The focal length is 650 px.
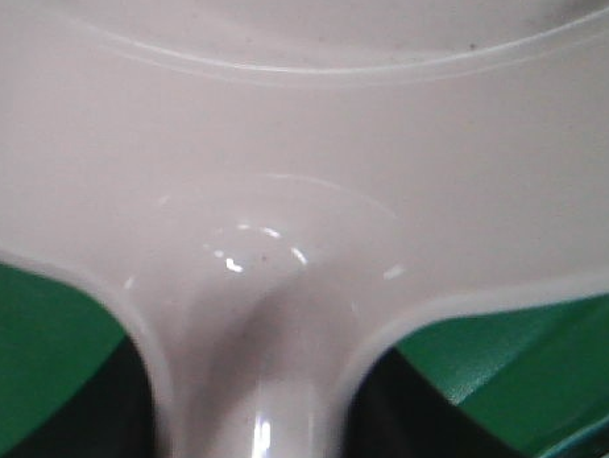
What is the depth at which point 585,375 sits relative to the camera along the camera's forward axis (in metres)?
0.220

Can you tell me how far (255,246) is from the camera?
0.343ft

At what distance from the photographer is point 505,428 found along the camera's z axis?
0.233m

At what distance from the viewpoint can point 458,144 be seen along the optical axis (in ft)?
0.375

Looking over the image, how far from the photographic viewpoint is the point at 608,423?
23.2 cm

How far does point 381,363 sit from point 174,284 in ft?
0.110

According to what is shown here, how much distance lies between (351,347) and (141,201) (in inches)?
1.63

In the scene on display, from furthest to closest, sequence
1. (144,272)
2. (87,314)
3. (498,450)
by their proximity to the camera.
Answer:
(87,314) → (144,272) → (498,450)

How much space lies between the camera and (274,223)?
0.109 metres

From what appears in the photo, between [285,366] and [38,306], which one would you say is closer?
[285,366]

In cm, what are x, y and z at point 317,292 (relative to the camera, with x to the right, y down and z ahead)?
(0.2, 0.9, 9.8)

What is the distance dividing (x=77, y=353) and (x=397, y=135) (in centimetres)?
16.5

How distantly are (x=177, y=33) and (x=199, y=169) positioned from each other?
0.026m

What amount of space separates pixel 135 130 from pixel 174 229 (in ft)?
0.065

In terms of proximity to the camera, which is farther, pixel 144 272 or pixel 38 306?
pixel 38 306

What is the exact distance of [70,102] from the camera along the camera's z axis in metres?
0.111

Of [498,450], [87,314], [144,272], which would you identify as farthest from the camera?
[87,314]

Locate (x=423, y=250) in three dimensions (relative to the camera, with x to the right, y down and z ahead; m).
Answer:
(0.019, 0.003, 0.108)

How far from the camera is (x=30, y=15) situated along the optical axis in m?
0.112

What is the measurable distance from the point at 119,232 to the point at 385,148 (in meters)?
0.048

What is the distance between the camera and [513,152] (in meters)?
0.114

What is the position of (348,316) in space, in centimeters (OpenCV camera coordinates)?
(0.6, 1.3, 9.8)

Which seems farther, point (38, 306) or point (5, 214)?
point (38, 306)
